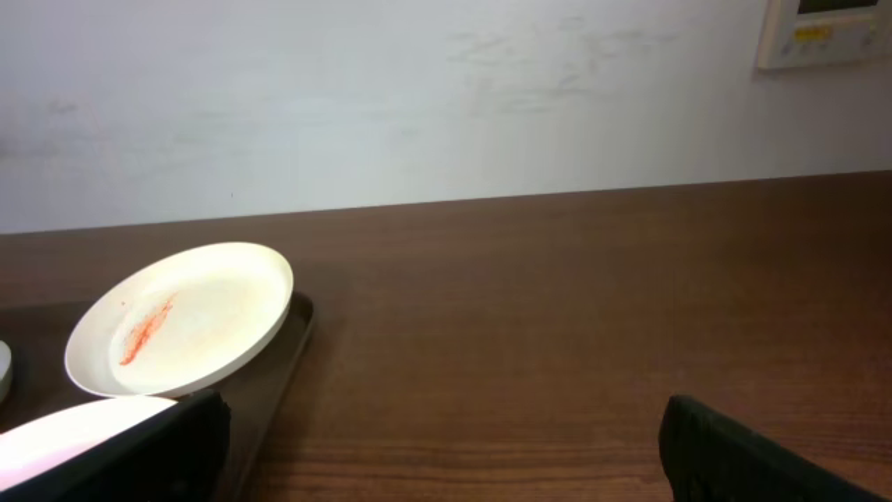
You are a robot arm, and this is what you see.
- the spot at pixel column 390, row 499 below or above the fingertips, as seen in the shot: below
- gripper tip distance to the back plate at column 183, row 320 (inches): 15.8
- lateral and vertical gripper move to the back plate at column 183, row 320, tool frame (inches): left by 9.5; down by 6.4
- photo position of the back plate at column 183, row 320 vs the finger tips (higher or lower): higher
